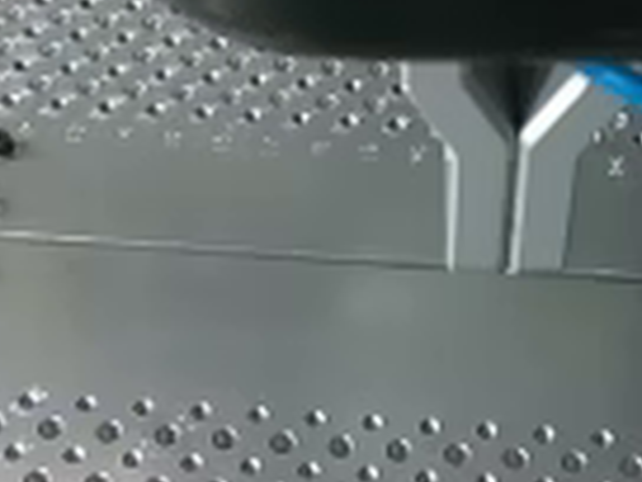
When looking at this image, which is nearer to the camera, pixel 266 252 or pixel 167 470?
pixel 167 470

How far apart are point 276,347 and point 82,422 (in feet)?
0.24

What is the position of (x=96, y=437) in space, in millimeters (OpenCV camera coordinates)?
(-76, 67, 501)

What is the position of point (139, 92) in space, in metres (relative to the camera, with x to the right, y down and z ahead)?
(-0.075, -0.062, 0.599)

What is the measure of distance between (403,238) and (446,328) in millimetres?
44

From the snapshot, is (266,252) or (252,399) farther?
(266,252)

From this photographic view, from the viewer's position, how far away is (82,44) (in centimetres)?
61.5

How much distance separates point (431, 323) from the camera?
0.52 metres

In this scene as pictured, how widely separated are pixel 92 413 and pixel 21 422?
2.4 cm

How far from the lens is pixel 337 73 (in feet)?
1.98

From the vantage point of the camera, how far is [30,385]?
1.686 feet

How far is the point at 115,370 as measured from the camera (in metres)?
0.52

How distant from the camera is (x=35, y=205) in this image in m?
0.56

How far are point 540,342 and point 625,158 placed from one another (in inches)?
3.83

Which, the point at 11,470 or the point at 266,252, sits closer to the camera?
the point at 11,470

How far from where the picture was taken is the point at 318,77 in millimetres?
601

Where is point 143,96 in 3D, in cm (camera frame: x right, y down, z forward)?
(-7.3, -6.0, 59.6)

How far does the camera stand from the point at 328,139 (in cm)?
58.0

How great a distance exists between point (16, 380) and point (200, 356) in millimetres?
64

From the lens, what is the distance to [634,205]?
21.89 inches

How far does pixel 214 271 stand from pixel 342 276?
0.05 metres
